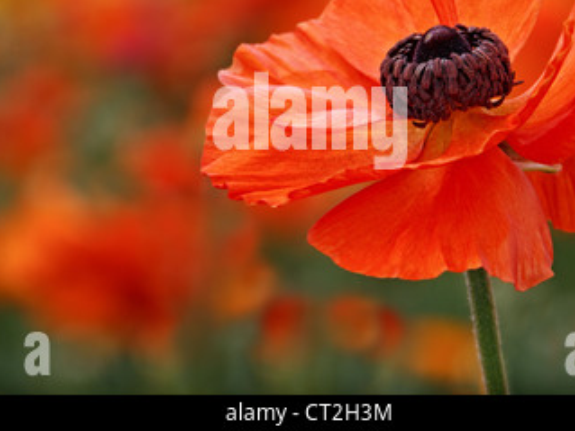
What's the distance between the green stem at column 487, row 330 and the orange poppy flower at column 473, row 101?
It comes to 2.4 inches.

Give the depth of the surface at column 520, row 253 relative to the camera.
About 11.1 inches.

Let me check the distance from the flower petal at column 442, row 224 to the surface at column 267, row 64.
About 2.2 inches.

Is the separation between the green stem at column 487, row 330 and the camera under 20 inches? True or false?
True.

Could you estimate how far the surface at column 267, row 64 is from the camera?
Close to 12.9 inches.

